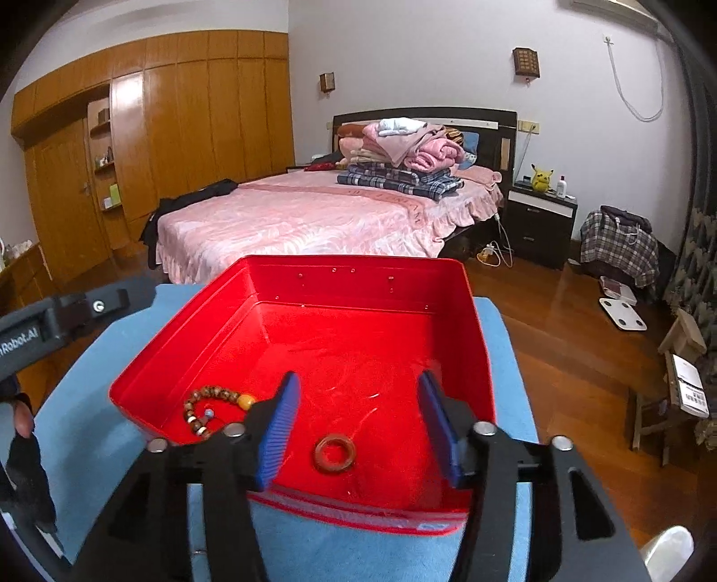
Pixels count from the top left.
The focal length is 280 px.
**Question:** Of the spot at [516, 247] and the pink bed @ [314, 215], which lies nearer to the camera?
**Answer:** the pink bed @ [314, 215]

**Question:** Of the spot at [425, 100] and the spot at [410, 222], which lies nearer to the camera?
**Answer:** the spot at [410, 222]

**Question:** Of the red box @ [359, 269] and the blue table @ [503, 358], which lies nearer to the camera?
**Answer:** the blue table

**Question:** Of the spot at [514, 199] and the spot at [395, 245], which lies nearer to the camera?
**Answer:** the spot at [395, 245]

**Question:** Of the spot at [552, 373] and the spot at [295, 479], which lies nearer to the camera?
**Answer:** the spot at [295, 479]

